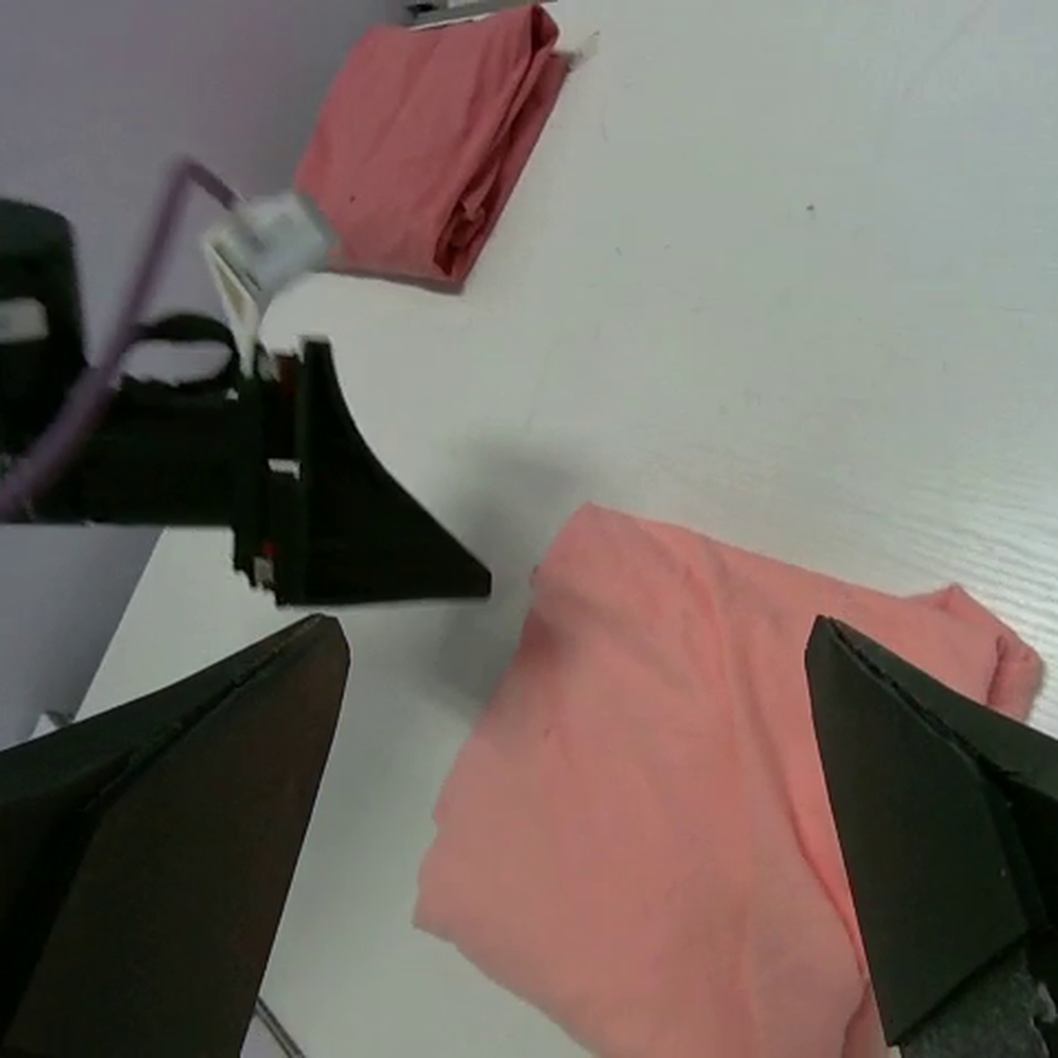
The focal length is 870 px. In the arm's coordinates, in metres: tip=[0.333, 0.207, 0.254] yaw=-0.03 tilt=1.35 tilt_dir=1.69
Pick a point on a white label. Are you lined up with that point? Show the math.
White label: pixel (5, 320)
Where the gripper would land if it went straight down: (945, 794)
Offset right in the picture ≈ -0.205 m
Offset up in the picture ≈ 0.132 m
Picture right, in the arm's axes = (cos(yaw), sin(yaw)) = (cos(-0.03), sin(-0.03)) = (1.000, -0.030)
Picture up, in the arm's axes = (-sin(yaw), cos(yaw)) = (0.030, 1.000)
Move = offset right × picture right + offset up × picture up = -0.205 × (1.000, -0.030) + 0.132 × (0.030, 1.000) = (-0.201, 0.138) m
New position = tip + move = (0.333, 0.207) + (-0.201, 0.138) = (0.132, 0.345) m
Length of the move = √((-0.201)² + 0.138²) = 0.244 m
Lined up (within 0.02 m)? 0.244 ≥ 0.02, so no
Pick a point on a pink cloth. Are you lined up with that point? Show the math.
Pink cloth: pixel (633, 865)
Where the gripper would land if it went straight down: (945, 794)
Offset right in the picture ≈ -0.140 m
Offset up in the picture ≈ -0.022 m
Picture right, in the arm's axes = (cos(yaw), sin(yaw)) = (cos(-0.03), sin(-0.03)) = (1.000, -0.030)
Picture up, in the arm's axes = (-sin(yaw), cos(yaw)) = (0.030, 1.000)
Move = offset right × picture right + offset up × picture up = -0.140 × (1.000, -0.030) + (-0.022) × (0.030, 1.000) = (-0.141, -0.018) m
New position = tip + move = (0.333, 0.207) + (-0.141, -0.018) = (0.192, 0.189) m
Length of the move = √((-0.141)² + (-0.018)²) = 0.142 m
Lined up (within 0.02 m)? 0.142 ≥ 0.02, so no
